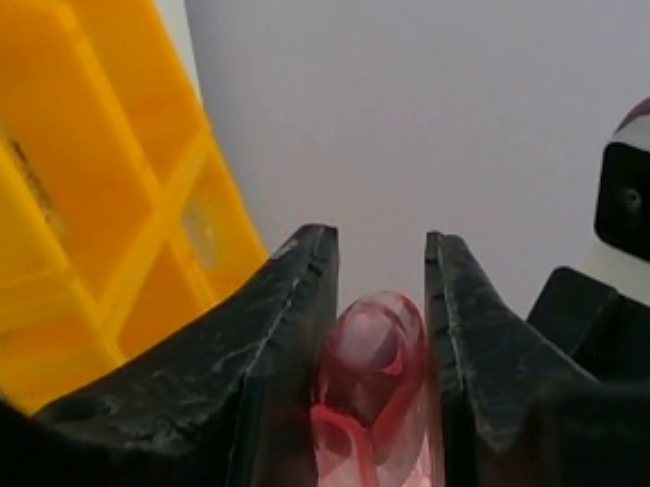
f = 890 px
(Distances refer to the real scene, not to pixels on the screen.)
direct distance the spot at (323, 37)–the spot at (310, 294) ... 79.2cm
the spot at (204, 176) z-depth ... 66.4cm
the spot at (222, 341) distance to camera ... 9.7cm
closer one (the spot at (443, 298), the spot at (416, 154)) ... the spot at (443, 298)
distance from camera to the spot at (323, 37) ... 88.1cm
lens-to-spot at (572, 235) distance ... 80.3cm
